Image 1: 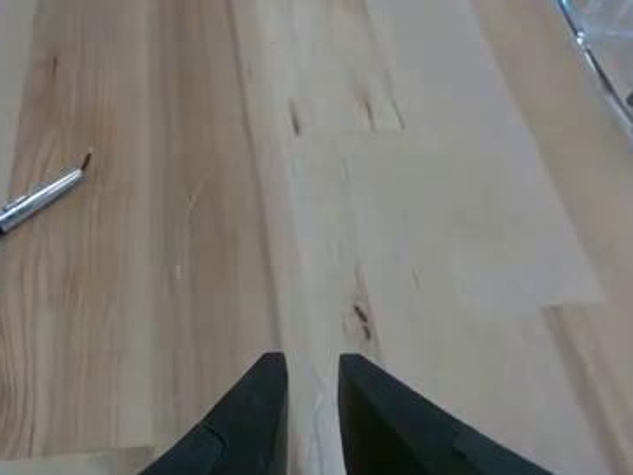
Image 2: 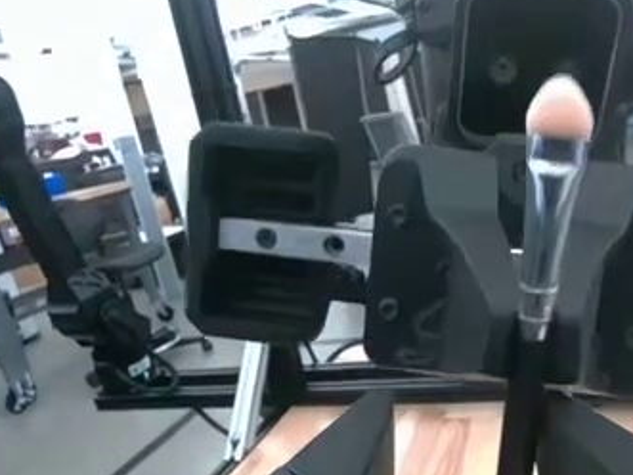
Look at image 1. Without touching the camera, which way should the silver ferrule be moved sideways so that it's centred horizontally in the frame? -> right
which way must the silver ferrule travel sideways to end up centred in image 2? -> left
